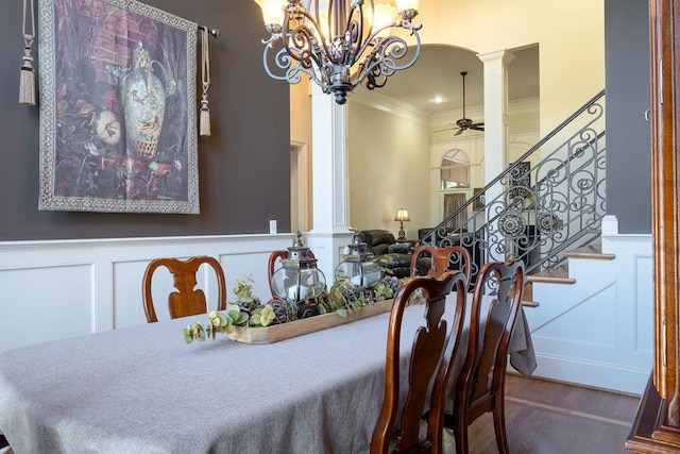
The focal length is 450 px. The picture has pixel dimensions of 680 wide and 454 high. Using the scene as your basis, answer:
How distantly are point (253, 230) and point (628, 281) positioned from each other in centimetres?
269

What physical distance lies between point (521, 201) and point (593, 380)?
166cm

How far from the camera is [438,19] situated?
19.4 ft

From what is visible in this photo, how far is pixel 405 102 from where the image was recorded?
9.83 metres

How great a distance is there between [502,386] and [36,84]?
2762 mm

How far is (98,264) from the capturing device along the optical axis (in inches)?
105

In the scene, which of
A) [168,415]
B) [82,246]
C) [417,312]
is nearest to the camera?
[168,415]

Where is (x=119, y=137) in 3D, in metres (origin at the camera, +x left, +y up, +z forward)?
(1.33, 0.54, 2.70)

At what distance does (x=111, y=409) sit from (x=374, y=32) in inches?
85.5

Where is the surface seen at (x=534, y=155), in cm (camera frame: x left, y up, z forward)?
(-369, 135, 845)

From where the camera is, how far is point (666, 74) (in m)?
0.58

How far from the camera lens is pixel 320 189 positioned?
4000mm

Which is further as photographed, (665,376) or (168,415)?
(168,415)

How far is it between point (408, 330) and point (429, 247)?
1101 millimetres

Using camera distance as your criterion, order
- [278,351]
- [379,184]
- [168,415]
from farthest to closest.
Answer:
[379,184] > [278,351] > [168,415]

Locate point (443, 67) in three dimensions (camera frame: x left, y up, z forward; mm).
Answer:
(-1793, 2759, 7734)

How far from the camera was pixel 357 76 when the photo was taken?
2.43 meters

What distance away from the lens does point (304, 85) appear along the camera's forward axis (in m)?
7.26

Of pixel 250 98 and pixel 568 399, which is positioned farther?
pixel 250 98

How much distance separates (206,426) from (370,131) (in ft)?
27.7

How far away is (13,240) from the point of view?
235cm

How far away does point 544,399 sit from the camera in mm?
2838

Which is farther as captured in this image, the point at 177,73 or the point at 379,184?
the point at 379,184
